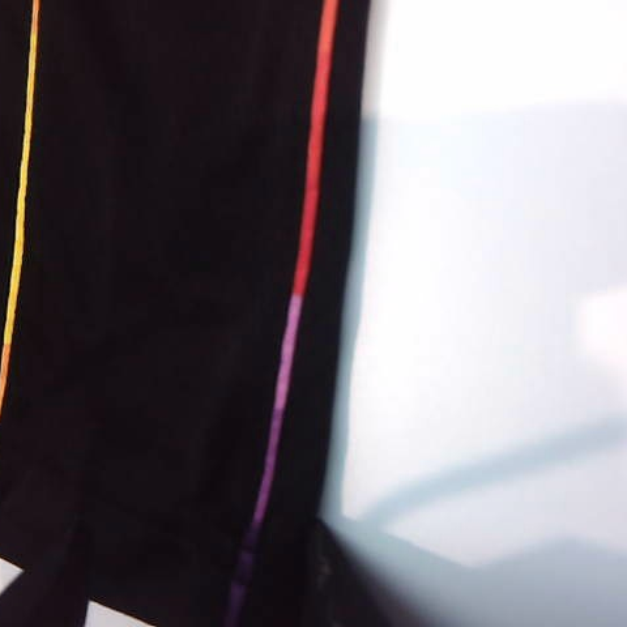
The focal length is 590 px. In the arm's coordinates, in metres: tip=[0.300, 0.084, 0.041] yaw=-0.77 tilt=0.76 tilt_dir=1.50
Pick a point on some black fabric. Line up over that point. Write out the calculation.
Black fabric: pixel (171, 116)
Where the gripper would land: (269, 509)
Gap right in the image: about -0.023 m
Gap up in the image: about 0.078 m
Image right, in the arm's axes = (cos(yaw), sin(yaw)) = (cos(-0.77), sin(-0.77)) = (0.718, -0.696)
Image up, in the arm's axes = (-sin(yaw), cos(yaw)) = (0.696, 0.718)
Move = gap right * image right + gap up * image up = -0.023 * (0.718, -0.696) + 0.078 * (0.696, 0.718) = (0.038, 0.072) m
Goal = tip + move = (0.300, 0.084) + (0.038, 0.072) = (0.338, 0.156) m
Length of the move = sqrt(0.038^2 + 0.072^2) = 0.081 m
Already lined up (within 0.02 m)? 0.081 >= 0.02, so no
